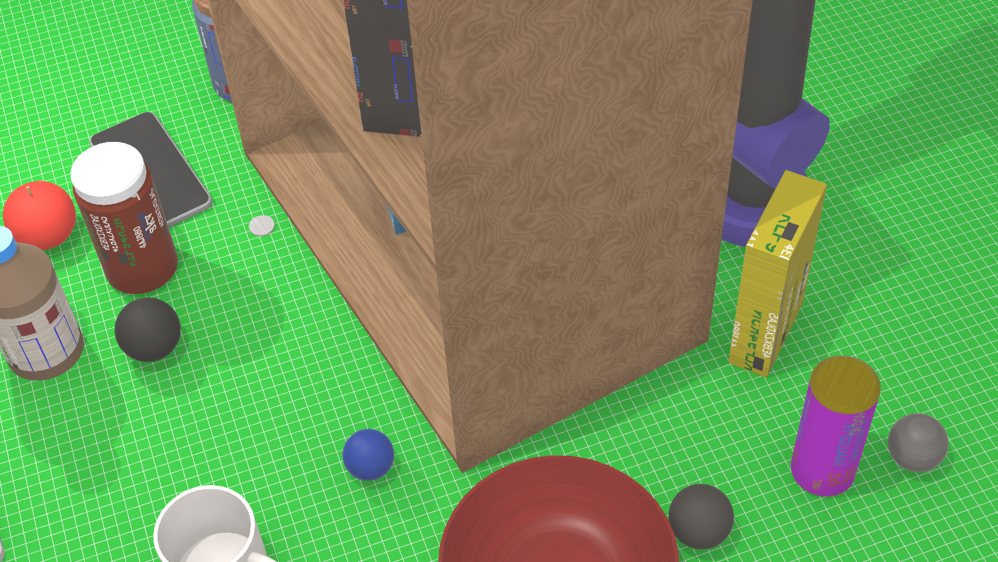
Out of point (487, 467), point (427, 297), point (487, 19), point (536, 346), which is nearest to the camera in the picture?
point (487, 19)

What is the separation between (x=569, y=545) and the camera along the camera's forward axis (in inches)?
48.31

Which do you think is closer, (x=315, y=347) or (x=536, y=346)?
(x=536, y=346)

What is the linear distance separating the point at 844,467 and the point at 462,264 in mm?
369

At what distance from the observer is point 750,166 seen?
1.33 m

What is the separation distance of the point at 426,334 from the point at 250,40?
314 mm

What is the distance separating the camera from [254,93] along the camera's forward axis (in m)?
1.44

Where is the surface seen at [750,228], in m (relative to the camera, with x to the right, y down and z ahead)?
(0.228, -0.047, 1.384)

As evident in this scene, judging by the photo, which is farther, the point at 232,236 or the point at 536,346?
the point at 232,236

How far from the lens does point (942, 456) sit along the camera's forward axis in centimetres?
123.5

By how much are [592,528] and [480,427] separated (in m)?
0.12

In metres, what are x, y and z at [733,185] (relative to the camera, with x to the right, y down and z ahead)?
(0.212, -0.086, 1.385)

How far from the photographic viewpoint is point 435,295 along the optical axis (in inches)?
54.31

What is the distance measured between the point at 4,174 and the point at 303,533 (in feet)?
1.69

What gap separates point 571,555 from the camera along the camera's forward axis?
1222 mm

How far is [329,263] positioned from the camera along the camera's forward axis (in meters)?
1.41

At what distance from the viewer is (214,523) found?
1.23m
